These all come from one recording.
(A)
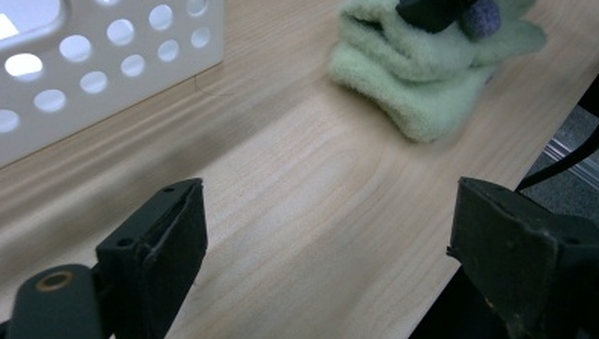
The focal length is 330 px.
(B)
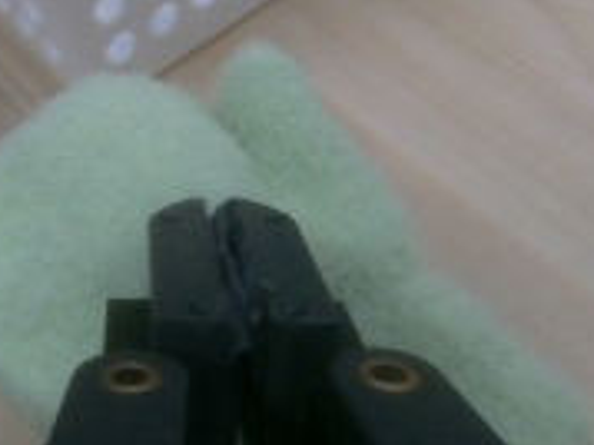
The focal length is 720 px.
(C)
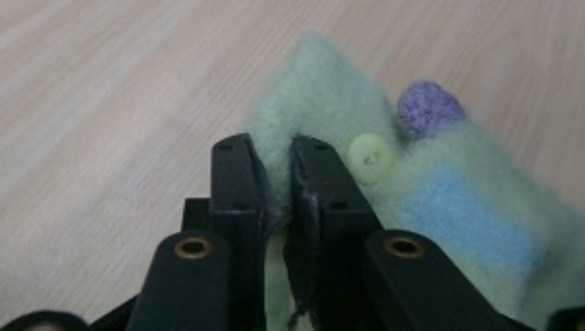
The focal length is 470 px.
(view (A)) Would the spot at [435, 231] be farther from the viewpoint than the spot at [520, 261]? Yes.
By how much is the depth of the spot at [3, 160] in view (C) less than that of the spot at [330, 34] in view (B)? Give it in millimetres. 72 mm.
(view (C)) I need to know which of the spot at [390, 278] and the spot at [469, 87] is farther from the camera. The spot at [469, 87].
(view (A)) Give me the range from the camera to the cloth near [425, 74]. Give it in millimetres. Roughly 141 mm.
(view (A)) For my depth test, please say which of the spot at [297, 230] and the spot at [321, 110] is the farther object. The spot at [321, 110].
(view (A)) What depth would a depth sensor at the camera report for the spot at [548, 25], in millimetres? Roughly 226 mm.
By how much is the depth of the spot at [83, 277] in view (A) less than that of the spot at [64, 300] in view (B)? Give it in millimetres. 70 mm.
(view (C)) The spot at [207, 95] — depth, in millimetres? Roughly 181 mm.
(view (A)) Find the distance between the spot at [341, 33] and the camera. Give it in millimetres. Roughly 162 mm.
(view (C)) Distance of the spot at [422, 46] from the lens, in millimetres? Roughly 217 mm.
